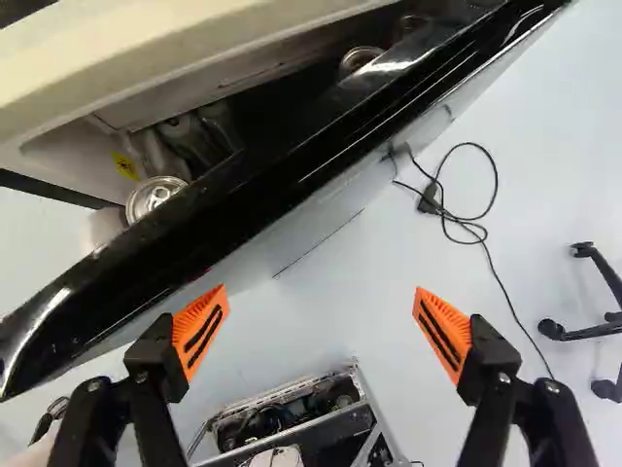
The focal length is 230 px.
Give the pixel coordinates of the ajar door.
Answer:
(224, 219)

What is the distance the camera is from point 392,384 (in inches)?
35.07

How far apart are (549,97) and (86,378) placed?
2.22m

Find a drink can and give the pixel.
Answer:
(155, 197)

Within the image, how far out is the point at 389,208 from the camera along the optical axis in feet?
3.13

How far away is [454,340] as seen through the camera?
12.6cm

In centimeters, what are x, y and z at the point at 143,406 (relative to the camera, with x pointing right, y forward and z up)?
(-7.2, 9.2, -6.6)

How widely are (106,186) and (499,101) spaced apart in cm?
139.4

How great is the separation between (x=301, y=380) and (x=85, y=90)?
91.5 cm

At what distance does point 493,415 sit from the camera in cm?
8.8

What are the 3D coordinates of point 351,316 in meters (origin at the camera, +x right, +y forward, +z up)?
(0.121, 0.902, -0.288)

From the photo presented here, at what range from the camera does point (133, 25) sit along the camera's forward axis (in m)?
0.12

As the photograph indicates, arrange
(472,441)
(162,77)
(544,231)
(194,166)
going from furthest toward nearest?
(544,231)
(194,166)
(162,77)
(472,441)

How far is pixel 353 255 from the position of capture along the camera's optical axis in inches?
36.42

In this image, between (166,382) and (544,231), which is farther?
(544,231)

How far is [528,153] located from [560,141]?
178 millimetres

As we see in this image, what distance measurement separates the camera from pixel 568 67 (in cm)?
104.0

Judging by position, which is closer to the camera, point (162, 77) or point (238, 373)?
point (162, 77)

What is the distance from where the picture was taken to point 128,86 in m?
0.13
